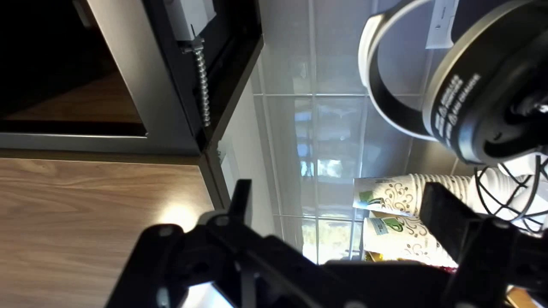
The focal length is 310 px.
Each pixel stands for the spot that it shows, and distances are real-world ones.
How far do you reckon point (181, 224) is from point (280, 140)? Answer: 392 millimeters
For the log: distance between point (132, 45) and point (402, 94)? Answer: 513 millimeters
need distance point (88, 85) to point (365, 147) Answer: 556 millimeters
